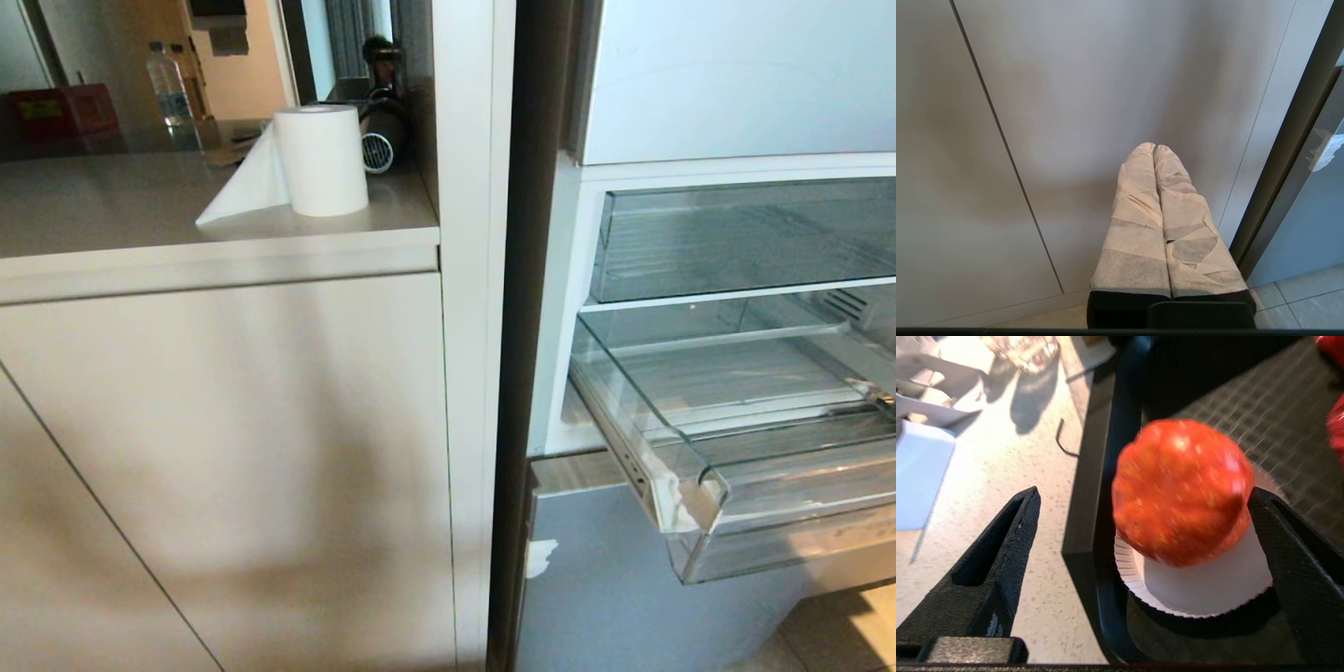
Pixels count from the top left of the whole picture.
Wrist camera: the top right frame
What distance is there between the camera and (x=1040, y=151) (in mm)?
495

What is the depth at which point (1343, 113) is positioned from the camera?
1.626 ft

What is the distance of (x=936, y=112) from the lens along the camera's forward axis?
40.5 cm

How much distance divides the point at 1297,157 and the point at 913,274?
2.805 ft

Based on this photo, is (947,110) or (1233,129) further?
(1233,129)

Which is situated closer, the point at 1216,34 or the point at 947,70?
the point at 947,70

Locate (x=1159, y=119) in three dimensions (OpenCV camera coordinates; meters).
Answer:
(0.068, -0.082, 0.512)

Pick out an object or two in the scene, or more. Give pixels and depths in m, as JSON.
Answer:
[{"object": "cabinet door", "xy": [1084, 94], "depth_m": 0.442}]

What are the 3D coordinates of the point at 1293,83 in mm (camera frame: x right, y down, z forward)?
(311, -153, 532)

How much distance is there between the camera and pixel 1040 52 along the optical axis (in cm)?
38.5

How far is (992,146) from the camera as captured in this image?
464 millimetres

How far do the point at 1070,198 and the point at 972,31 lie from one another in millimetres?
337

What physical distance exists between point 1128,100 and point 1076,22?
0.456 feet

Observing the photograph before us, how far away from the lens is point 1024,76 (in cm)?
40.2

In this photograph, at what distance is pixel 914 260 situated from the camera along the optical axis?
0.607 m

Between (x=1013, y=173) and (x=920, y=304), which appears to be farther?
(x=920, y=304)

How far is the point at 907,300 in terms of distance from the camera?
704 millimetres

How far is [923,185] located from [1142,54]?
39.5cm
